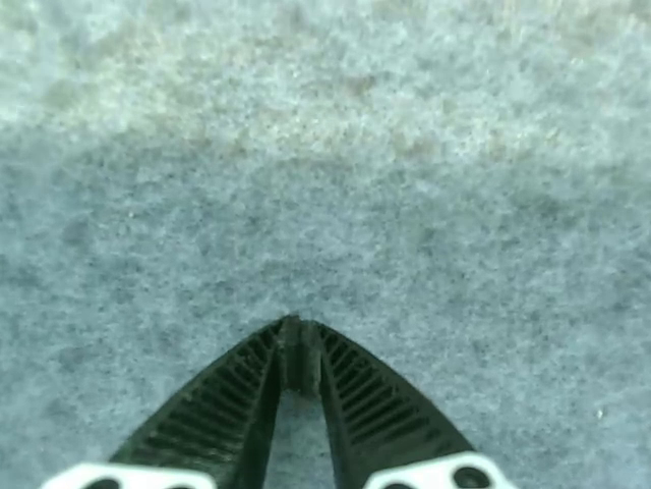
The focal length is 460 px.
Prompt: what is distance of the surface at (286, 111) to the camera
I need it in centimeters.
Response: The surface at (286, 111) sits about 11.2 cm away.

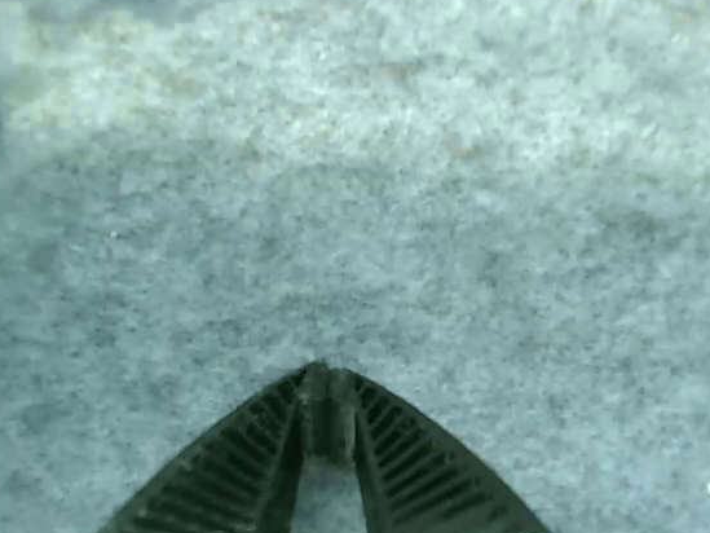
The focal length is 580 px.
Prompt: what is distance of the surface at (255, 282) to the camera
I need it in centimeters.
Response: The surface at (255, 282) sits about 11.7 cm away.

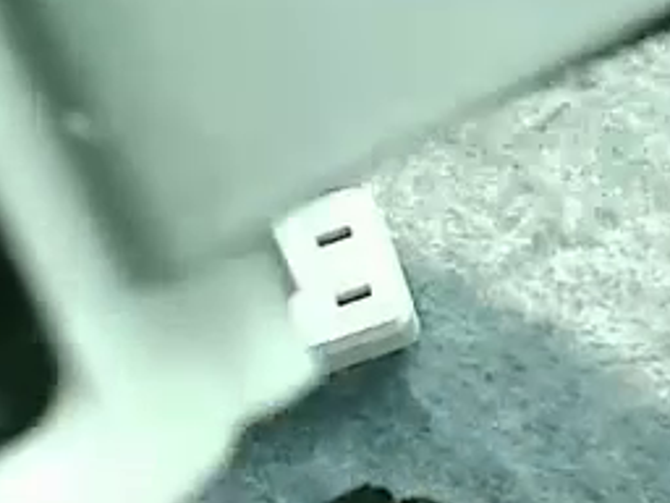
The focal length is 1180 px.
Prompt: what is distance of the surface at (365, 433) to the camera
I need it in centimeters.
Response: The surface at (365, 433) sits about 22.7 cm away.

